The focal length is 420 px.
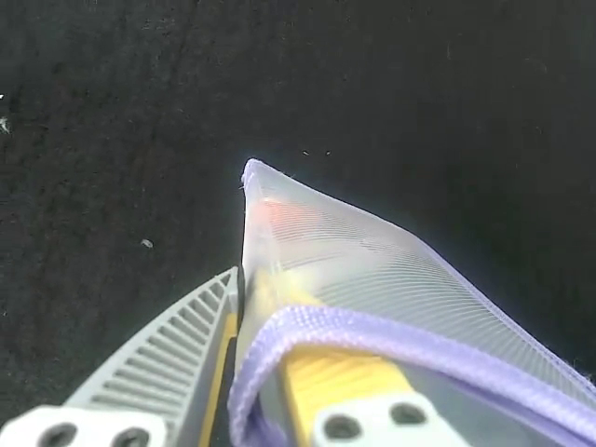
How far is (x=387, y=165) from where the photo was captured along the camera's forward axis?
30.4 centimetres

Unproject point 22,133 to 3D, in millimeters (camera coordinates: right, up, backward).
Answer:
(-172, 54, -275)

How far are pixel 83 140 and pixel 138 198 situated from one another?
2.06 inches

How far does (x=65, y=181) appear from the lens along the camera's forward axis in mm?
276

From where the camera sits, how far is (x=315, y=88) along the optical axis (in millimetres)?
301

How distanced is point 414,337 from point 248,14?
0.894ft

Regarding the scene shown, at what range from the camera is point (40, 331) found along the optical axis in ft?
0.876

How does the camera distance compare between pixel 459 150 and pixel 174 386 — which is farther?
pixel 459 150

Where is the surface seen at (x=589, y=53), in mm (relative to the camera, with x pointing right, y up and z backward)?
(239, 130, -333)

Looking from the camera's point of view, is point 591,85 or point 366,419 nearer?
point 366,419

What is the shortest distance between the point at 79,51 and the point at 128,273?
151 mm

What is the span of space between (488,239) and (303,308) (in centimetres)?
25.8

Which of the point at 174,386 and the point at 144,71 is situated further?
the point at 144,71

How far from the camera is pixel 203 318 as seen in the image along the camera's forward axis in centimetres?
10.4

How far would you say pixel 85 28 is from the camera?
0.285m

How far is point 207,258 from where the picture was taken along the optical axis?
283 millimetres

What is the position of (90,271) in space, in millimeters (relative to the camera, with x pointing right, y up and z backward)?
(-127, -35, -274)

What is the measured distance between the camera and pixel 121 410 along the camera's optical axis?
0.075 meters

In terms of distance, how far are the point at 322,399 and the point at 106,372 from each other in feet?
0.140

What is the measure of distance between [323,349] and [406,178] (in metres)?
0.238

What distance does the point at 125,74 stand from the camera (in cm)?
28.6
